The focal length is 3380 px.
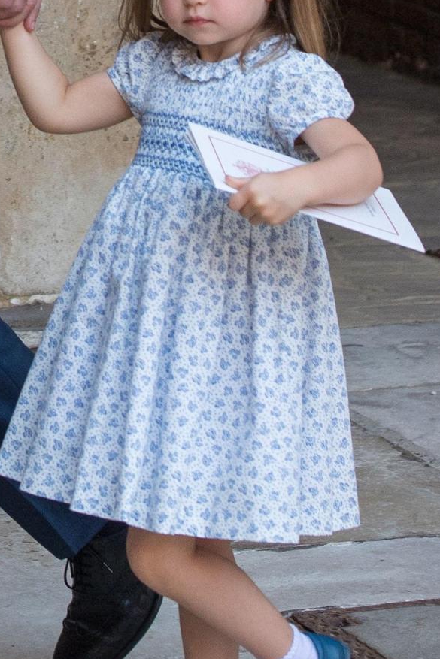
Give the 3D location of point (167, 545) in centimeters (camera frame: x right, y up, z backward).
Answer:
(-6, -27, -415)

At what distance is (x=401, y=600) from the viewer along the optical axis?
17.5ft

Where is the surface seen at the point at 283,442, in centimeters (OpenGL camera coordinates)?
(8, -14, -406)

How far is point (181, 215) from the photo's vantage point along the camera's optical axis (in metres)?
4.11

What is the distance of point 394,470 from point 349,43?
9544 mm

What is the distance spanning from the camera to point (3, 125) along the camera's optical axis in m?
7.72

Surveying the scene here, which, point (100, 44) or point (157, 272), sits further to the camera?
point (100, 44)

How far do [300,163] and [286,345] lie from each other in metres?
0.25

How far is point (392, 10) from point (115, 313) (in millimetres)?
11108

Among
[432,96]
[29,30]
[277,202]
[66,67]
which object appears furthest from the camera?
[432,96]

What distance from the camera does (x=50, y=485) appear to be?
4.25 metres

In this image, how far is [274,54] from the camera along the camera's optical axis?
4182 mm

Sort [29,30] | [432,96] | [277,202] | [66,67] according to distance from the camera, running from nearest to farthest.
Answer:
1. [277,202]
2. [29,30]
3. [66,67]
4. [432,96]

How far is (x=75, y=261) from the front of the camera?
14.2ft

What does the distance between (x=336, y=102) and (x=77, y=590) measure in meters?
0.99

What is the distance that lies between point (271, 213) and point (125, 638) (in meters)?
1.10

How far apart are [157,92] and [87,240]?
0.22m

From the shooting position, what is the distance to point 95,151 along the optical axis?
311 inches

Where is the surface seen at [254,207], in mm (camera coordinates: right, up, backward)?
(38, 135, -3720)

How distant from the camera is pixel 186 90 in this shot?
13.9 feet

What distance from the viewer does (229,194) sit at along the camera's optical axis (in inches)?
157

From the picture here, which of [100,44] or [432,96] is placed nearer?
[100,44]
